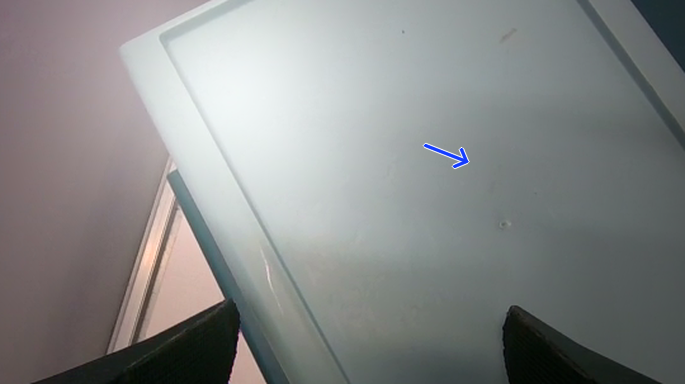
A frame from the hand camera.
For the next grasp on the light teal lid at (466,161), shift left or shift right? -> right
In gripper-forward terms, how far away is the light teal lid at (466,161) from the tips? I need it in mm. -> 44
